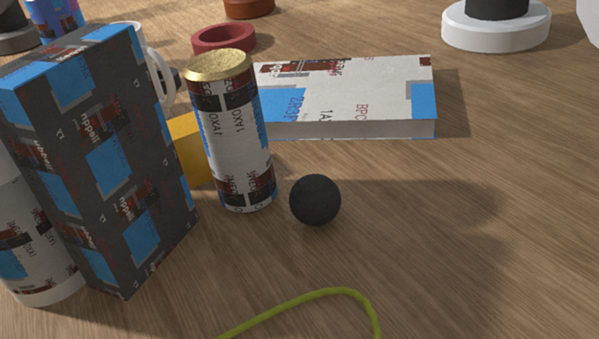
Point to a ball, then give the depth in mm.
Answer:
(315, 200), 359 mm

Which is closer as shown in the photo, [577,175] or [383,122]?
[577,175]

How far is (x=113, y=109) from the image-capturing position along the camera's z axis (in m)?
0.30

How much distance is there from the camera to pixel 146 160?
34.0cm

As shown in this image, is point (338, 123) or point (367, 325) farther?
point (338, 123)

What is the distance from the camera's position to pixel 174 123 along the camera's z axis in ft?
1.45

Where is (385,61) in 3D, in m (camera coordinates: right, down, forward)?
(0.105, -0.131, 0.570)

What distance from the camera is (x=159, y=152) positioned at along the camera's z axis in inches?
13.81

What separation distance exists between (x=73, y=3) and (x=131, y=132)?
1.692 feet

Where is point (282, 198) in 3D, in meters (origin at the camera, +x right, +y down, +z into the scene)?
(-0.015, 0.026, 0.422)

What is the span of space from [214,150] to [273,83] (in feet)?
0.70

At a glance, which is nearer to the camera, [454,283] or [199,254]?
[454,283]

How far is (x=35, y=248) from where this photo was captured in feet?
1.07

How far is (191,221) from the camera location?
0.40 meters

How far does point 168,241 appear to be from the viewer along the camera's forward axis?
37.7 centimetres

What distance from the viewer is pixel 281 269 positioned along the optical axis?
353 millimetres

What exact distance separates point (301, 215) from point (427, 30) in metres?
0.45

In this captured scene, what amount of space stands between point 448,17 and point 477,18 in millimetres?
39
